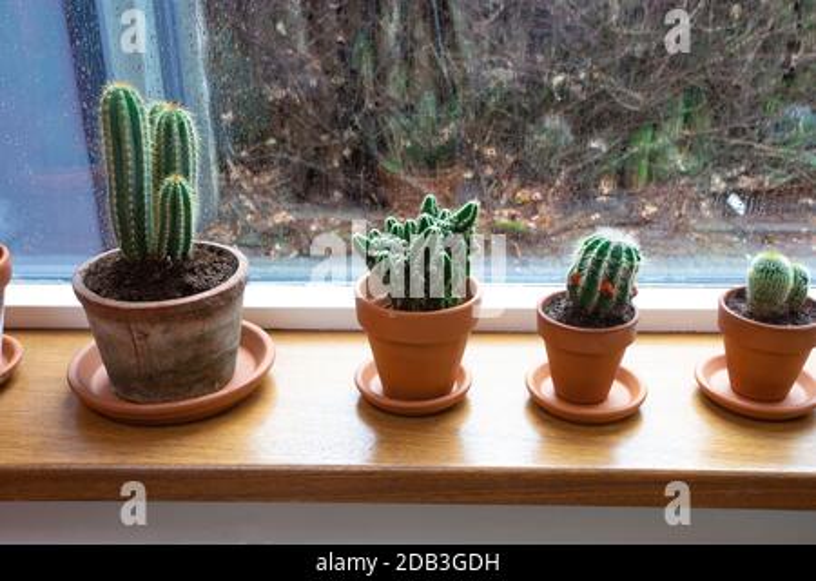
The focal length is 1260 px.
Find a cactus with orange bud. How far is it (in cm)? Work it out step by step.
Position in the image: (604, 275)
Endpoints: (592, 315), (615, 235)
Size in pixels = √((615 − 592)² + (315 − 235)²) = 83 px
Physical size ≈ 6.6 cm
Distance from the camera = focal length × physical size ÷ size in pixels = 1260 × 6.6 ÷ 83 = 100.2 cm
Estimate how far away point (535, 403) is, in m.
1.08
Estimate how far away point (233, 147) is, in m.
1.15
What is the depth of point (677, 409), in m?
1.08
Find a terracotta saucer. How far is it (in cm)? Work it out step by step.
Position in the image: (173, 411)
Endpoints: (80, 398), (269, 369)
Size in pixels = √((269 − 80)² + (398 − 369)²) = 191 px
Physical size ≈ 16.3 cm
Distance from the camera = focal length × physical size ÷ size in pixels = 1260 × 16.3 ÷ 191 = 107.5 cm
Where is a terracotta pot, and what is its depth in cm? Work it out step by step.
Position in the image: (167, 338)
Endpoints: (97, 344), (240, 331)
Size in pixels = √((240 − 97)² + (344 − 331)²) = 144 px
Physical size ≈ 11.6 cm
Distance from the camera = focal length × physical size ÷ size in pixels = 1260 × 11.6 ÷ 144 = 101.5 cm
